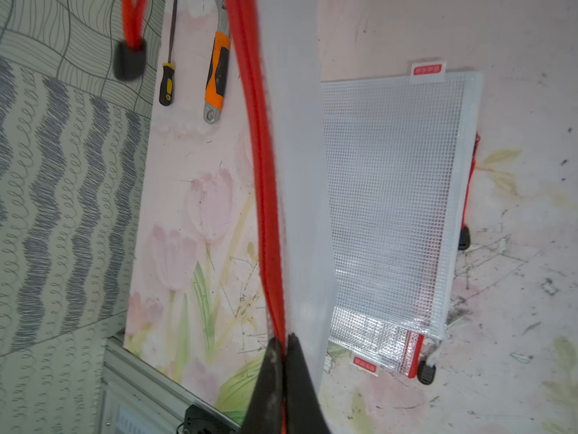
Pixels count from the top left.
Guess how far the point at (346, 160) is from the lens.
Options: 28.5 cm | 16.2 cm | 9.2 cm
28.5 cm
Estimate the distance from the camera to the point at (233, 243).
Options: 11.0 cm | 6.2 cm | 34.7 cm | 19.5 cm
34.7 cm
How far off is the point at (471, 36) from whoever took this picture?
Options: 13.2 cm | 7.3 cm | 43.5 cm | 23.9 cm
23.9 cm
